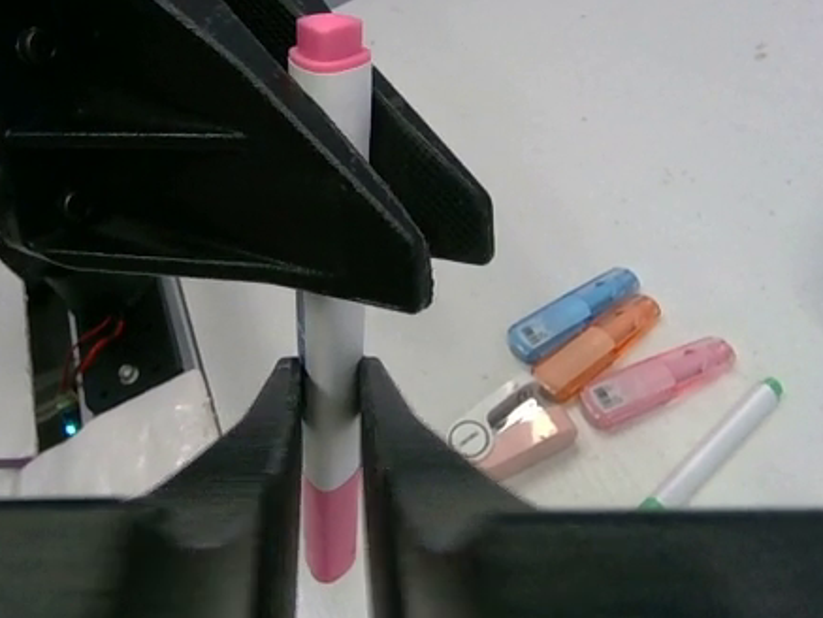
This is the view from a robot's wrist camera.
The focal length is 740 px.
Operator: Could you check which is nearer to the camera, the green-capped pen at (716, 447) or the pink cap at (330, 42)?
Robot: The pink cap is nearer.
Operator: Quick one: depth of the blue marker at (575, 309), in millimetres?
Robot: 435 millimetres.
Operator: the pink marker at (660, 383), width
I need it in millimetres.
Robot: Maybe 25 millimetres.
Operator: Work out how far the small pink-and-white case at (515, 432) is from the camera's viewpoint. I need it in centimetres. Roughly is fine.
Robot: About 39 centimetres from the camera.
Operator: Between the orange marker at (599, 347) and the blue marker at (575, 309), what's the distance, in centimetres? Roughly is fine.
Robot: Estimated: 3 centimetres.
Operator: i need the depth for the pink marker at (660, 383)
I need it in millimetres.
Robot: Roughly 395 millimetres from the viewpoint.
